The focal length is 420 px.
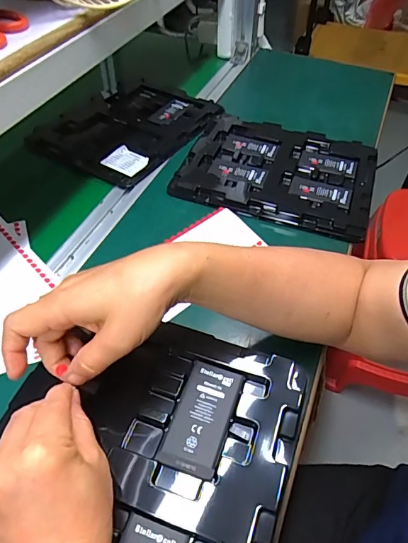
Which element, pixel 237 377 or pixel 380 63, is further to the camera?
pixel 380 63

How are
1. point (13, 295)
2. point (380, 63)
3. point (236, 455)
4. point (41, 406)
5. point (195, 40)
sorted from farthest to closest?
1. point (380, 63)
2. point (195, 40)
3. point (13, 295)
4. point (236, 455)
5. point (41, 406)

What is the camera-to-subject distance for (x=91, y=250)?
54.8 cm

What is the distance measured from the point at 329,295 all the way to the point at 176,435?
0.174 meters

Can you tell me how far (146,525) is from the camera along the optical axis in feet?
0.967

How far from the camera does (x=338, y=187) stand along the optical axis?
60.2cm

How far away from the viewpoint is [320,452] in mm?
1149

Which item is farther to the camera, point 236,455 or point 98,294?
point 236,455

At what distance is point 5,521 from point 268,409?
0.194 metres

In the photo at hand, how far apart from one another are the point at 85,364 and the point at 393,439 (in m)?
1.096

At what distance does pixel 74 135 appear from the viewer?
2.268 ft

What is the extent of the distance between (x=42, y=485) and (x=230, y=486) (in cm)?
14.1

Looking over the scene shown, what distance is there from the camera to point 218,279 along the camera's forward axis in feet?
1.051

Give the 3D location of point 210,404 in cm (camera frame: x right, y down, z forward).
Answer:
(0.5, 10.8, 34.7)

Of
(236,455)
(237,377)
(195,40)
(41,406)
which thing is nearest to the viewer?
(41,406)

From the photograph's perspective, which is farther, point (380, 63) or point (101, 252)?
point (380, 63)

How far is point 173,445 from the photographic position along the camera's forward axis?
1.070 feet

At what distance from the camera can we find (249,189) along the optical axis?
596 mm

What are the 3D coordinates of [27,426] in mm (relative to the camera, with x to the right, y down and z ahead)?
(-103, 91, 252)

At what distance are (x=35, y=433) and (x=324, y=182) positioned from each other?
50.8 cm

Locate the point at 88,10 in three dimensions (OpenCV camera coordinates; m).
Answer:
(-0.122, -0.275, 0.444)

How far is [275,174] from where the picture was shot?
0.621 meters

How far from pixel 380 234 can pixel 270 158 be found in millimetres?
422
